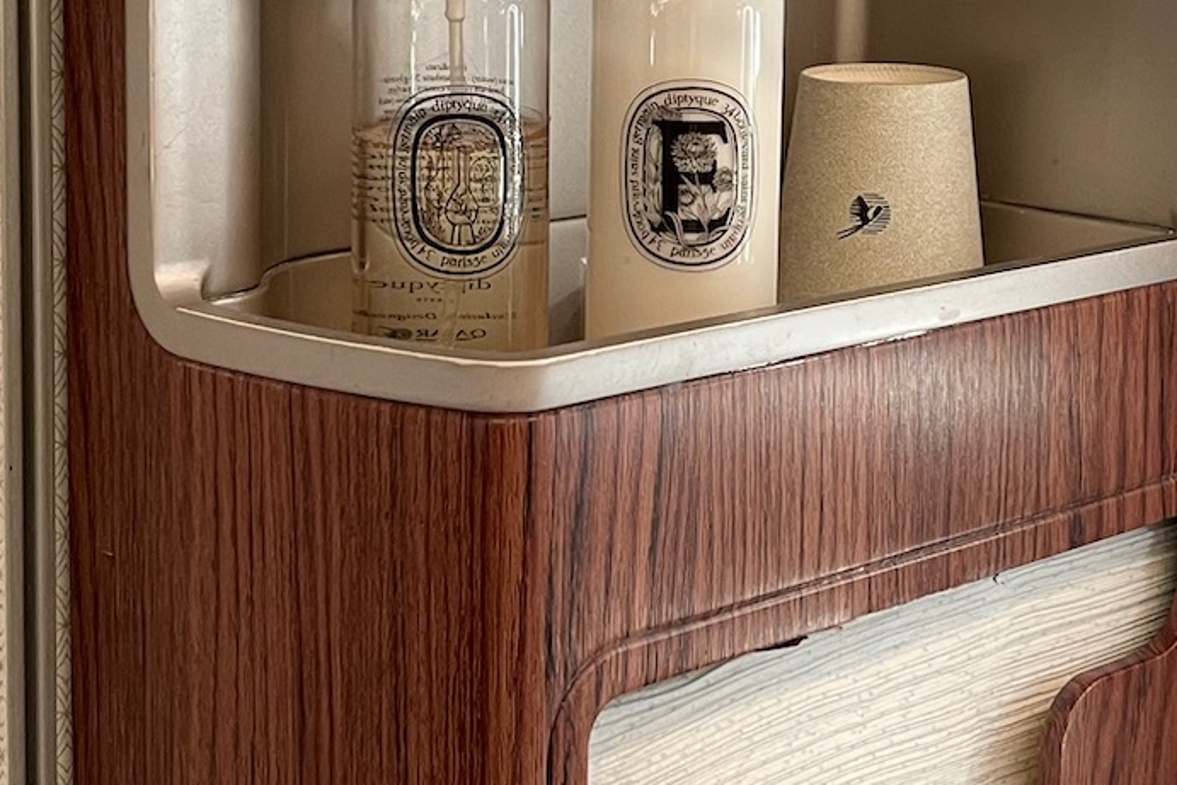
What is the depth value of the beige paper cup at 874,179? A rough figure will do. about 868 millimeters
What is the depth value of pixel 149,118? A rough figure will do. about 789 millimeters
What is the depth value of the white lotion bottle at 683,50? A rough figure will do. about 807 millimeters
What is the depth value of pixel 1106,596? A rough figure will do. about 915 millimeters
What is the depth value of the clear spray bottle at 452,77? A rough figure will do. about 789 millimeters
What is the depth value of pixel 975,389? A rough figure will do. about 845 millimeters
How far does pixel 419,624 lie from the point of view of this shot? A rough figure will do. about 744 millimeters
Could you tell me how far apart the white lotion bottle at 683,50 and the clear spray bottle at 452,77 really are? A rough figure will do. about 55 millimeters
